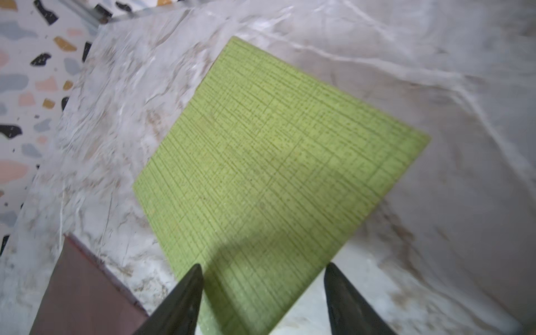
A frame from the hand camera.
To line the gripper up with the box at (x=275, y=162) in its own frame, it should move 0.3 in right and 1.8 in up.
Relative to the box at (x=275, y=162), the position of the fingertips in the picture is lower.
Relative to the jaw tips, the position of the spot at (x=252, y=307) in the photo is lower.
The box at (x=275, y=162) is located 2.1 in from the end effector's fingertips.
